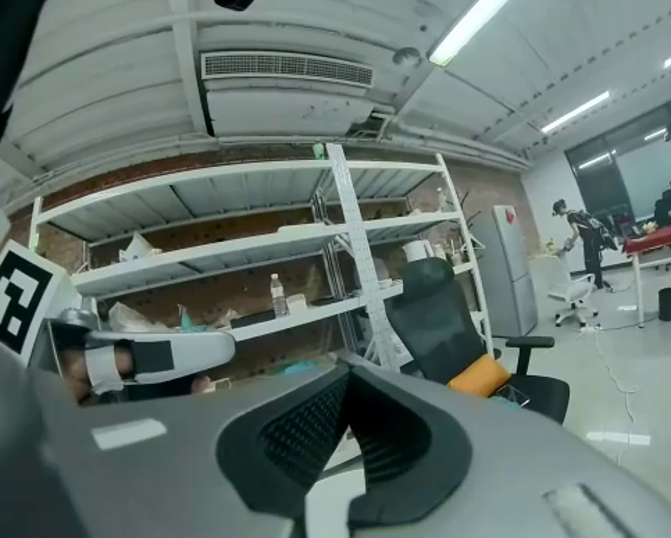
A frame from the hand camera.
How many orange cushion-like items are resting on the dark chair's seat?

There is one orange cushion-like item on the seat.

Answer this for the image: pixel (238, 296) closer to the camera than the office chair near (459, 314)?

no

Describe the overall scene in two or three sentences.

This is a wide, distorted view of an indoor workspace with pale metal shelving against a brick wall and a dark high-backed chair in front of it. Part of a gripper fills the foreground. On the right, a person stands near a white chair and a table with a red top, beyond a tall grey cabinet or fridge.

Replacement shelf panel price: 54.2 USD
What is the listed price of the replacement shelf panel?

The replacement shelf panel is listed at 54.2 USD.

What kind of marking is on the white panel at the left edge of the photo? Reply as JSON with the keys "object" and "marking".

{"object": "white panel", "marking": "black and white square marker pattern"}

